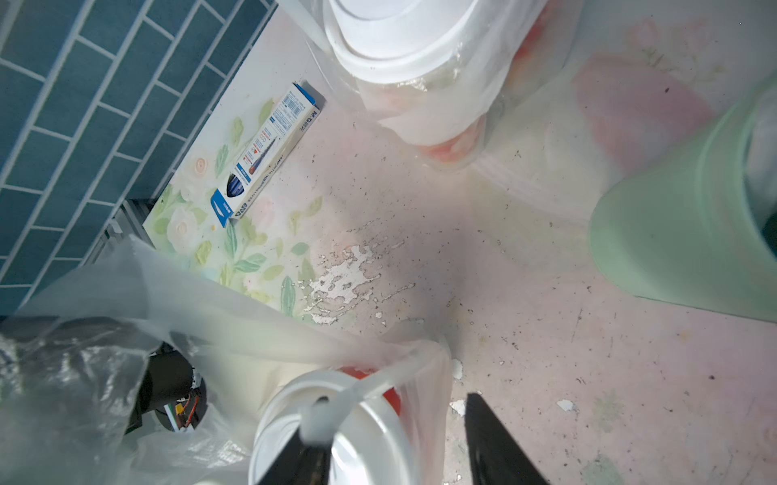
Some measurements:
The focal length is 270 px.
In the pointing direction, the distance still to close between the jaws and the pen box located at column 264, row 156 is 0.31 m.
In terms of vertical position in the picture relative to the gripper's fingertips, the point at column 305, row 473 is further down.
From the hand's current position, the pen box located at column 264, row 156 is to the left.
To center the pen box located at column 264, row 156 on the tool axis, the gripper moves 0.17 m left and 0.03 m up.
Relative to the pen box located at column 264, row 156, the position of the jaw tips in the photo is lower.
